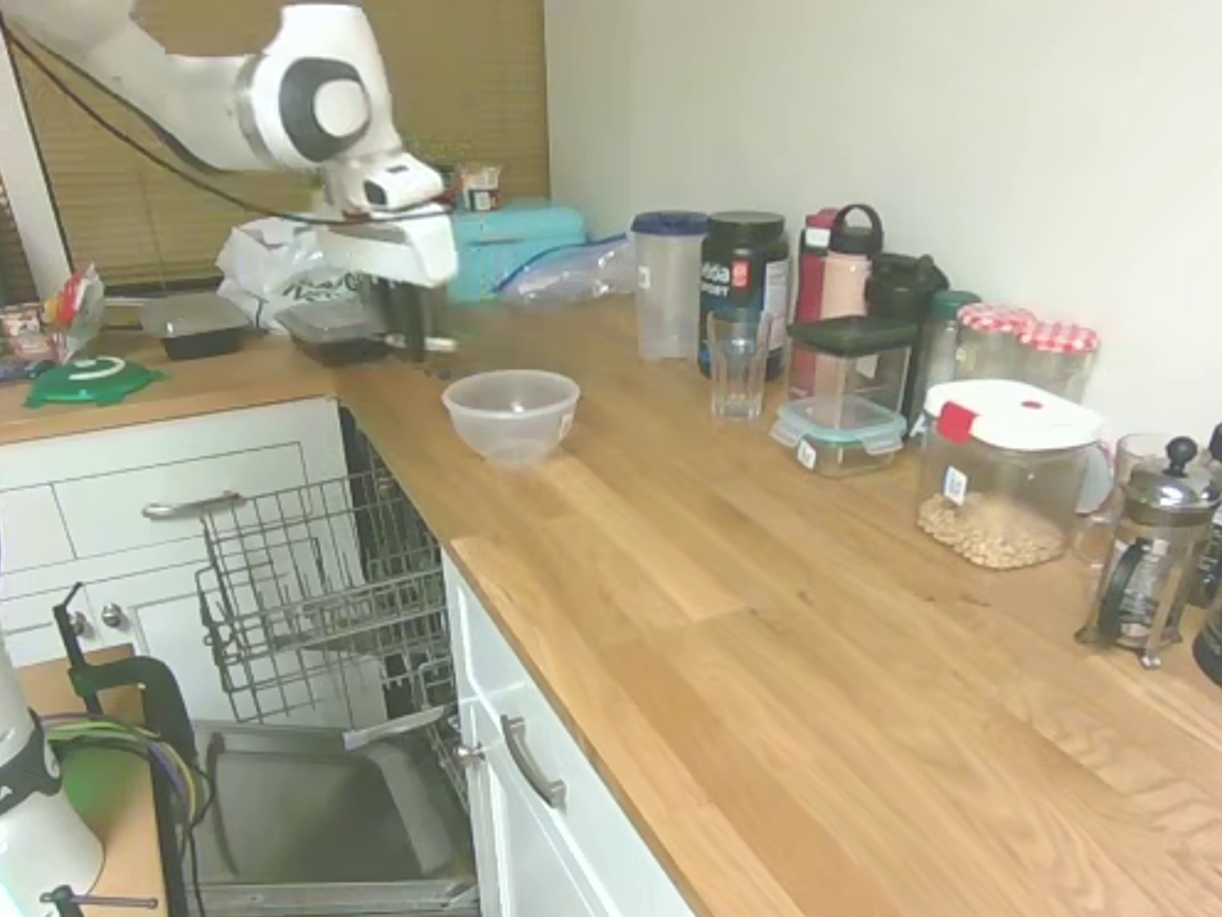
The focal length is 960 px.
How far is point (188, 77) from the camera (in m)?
0.849
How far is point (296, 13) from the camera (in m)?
0.860
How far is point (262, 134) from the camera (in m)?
0.839
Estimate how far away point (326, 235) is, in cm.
104.9
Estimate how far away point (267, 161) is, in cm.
87.2
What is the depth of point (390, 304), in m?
1.049
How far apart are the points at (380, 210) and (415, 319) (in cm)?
13.7
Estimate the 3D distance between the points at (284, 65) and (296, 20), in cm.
7.1
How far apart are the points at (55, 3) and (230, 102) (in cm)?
20.3
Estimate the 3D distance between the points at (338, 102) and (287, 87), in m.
0.050
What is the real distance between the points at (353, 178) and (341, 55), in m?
0.107
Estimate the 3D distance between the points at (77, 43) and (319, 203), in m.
0.337
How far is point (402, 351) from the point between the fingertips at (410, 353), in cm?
1.0
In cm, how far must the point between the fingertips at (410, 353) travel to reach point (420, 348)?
1.4
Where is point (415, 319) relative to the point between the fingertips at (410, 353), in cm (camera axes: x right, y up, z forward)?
1.2, 3.2, -2.9
